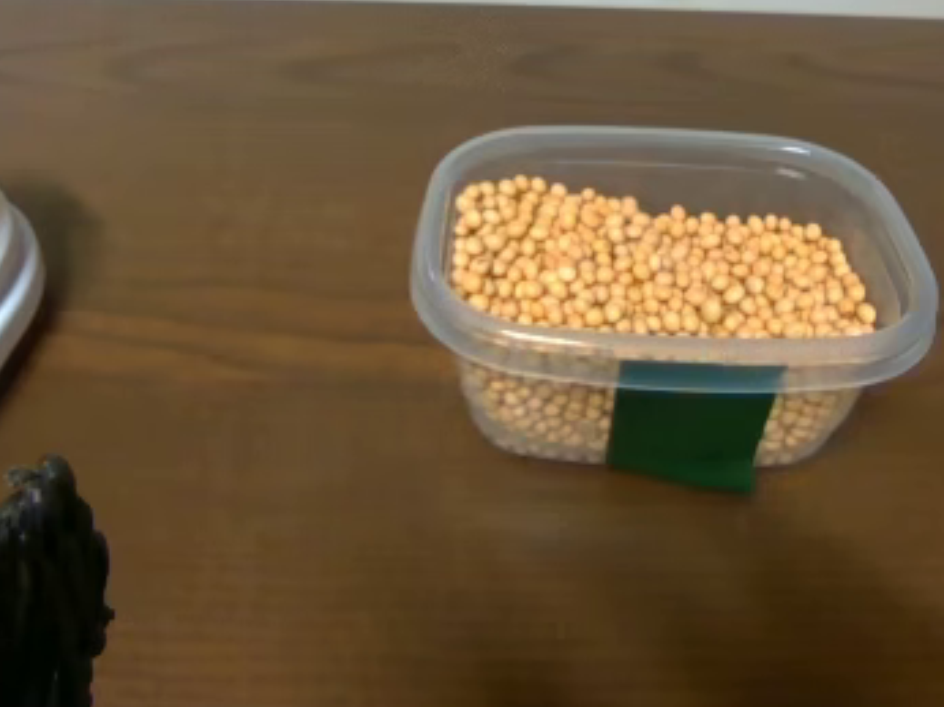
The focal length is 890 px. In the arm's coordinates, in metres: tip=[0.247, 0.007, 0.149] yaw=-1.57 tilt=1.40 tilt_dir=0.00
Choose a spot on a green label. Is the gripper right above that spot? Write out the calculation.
Green label: pixel (691, 429)
Where the gripper would land: below the image
Gap right in the image ≈ 0.054 m
Gap up in the image ≈ 0.132 m
Image right, in the arm's axes = (cos(yaw), sin(yaw)) = (cos(-1.57), sin(-1.57)) = (0.001, -1.000)
Image up, in the arm's axes = (-sin(yaw), cos(yaw)) = (1.000, 0.001)
Move = gap right * image right + gap up * image up = 0.054 * (0.001, -1.000) + 0.132 * (1.000, 0.001) = (0.132, -0.054) m
Target = tip + move = (0.247, 0.007) + (0.132, -0.054) = (0.379, -0.047) m
Distance to move = sqrt(0.132^2 + (-0.054)^2) = 0.143 m
Lined up (within 0.02 m)? 0.143 >= 0.02, so no
